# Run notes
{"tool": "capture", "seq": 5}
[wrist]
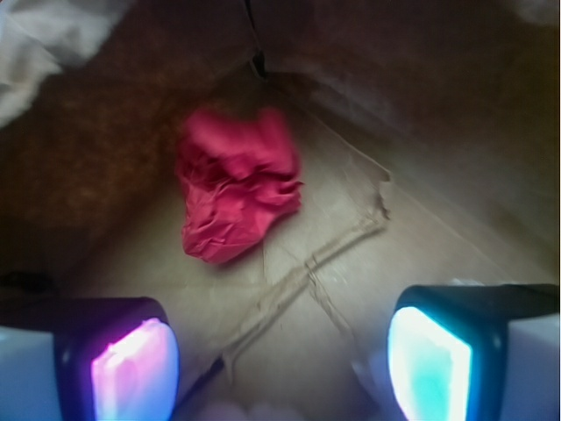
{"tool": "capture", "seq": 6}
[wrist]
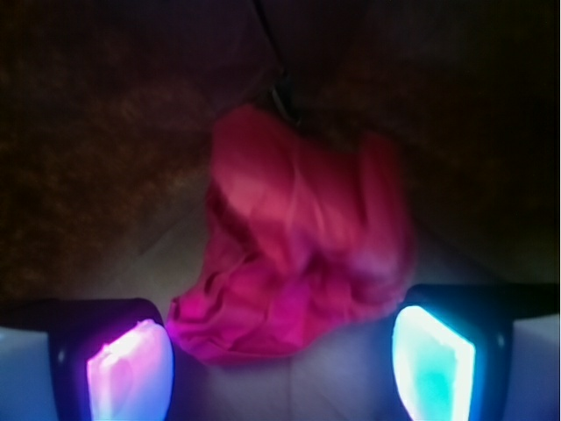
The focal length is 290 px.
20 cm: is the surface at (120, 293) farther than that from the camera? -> No
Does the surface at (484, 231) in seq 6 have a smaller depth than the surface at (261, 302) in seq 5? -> Yes
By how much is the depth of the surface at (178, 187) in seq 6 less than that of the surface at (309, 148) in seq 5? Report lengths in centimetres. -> 3.9 cm
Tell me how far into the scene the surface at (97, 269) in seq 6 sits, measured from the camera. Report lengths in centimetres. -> 9.6 cm
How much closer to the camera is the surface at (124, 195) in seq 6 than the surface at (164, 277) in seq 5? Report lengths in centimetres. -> 3.8 cm
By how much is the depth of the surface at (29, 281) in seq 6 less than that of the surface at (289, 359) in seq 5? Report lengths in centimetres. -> 2.6 cm
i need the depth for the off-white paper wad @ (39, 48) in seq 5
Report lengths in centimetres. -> 5.1 cm
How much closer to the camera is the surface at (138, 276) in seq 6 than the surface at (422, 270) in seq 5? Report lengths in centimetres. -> 2.4 cm
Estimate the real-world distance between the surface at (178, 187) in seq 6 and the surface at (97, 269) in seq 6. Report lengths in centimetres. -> 3.9 cm
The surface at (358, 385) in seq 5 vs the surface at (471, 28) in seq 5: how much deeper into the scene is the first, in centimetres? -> 2.5 cm
